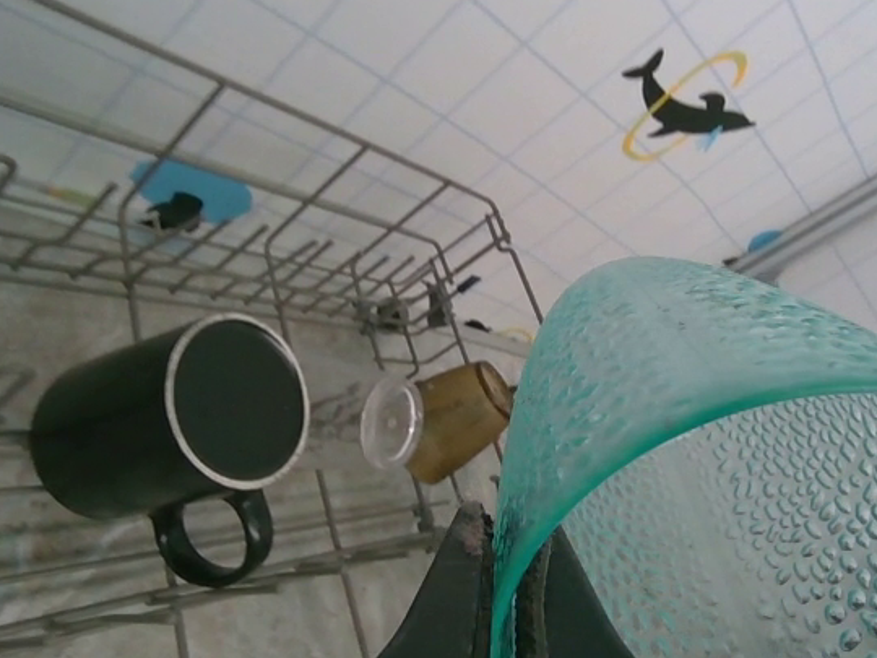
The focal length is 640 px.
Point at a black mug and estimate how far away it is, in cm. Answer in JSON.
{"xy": [189, 415], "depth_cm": 25.7}
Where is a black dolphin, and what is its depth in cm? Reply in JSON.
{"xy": [679, 117], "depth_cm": 58.1}
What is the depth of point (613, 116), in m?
0.553
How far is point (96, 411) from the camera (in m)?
0.269
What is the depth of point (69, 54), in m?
0.368
